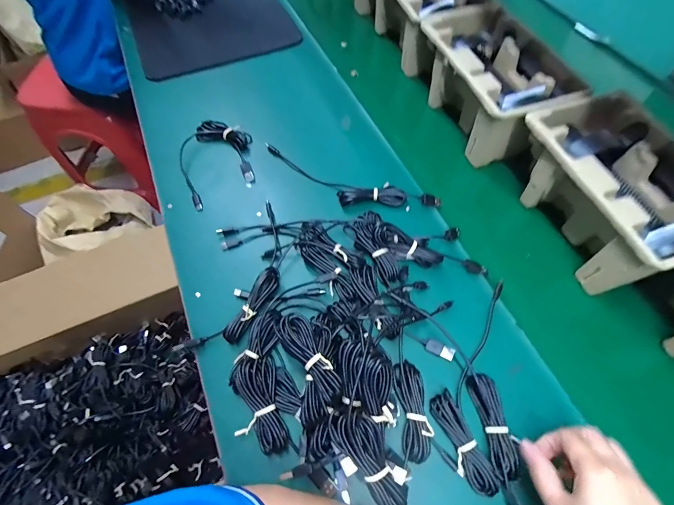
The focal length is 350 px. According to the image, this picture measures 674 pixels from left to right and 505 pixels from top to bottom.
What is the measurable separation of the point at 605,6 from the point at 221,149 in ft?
2.691

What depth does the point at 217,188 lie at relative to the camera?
485 mm

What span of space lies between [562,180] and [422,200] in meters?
0.167

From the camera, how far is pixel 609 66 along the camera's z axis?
0.663 metres

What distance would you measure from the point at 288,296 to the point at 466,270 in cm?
21.8

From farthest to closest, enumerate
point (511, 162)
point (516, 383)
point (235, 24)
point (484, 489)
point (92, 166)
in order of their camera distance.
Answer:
point (92, 166) > point (235, 24) > point (511, 162) > point (516, 383) > point (484, 489)

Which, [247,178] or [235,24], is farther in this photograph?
[235,24]

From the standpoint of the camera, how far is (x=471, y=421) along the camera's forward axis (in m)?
0.345

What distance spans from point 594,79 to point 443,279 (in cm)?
59.3

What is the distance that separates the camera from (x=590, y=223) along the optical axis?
1.387 feet

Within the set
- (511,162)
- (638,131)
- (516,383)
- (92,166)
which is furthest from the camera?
(92,166)

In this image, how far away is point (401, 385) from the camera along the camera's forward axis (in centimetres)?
35.5

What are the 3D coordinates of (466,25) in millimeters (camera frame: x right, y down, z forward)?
(200, -351, 534)

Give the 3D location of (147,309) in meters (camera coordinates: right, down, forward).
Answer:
(-0.406, 0.122, 0.737)

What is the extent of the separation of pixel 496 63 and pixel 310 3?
1.926 feet

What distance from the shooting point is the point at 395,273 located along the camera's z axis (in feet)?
1.366

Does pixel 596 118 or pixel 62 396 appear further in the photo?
pixel 62 396

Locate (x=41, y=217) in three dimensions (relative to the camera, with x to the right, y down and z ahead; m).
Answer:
(-0.964, -0.115, 1.124)

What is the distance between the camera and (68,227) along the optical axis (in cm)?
113.4

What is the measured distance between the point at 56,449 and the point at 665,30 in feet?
4.309

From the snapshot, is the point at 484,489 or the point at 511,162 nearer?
the point at 484,489

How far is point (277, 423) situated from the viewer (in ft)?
1.091

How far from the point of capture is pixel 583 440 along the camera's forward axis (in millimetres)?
287
